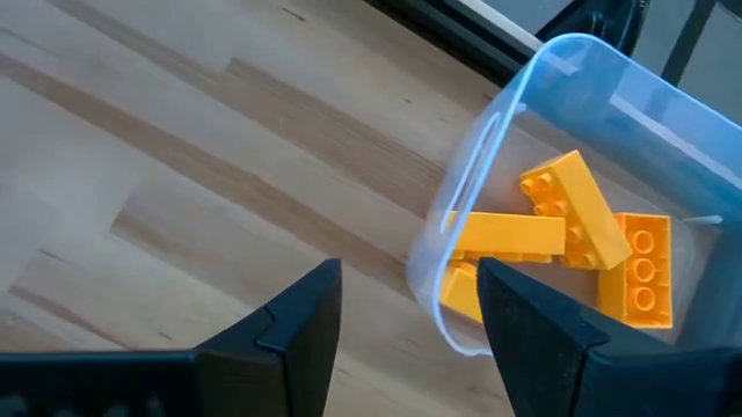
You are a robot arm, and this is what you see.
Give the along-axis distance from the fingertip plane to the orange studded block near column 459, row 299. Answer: 6.2 cm along the approach axis.
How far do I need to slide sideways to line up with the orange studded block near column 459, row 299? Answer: Estimate: 2.9 cm to the right.
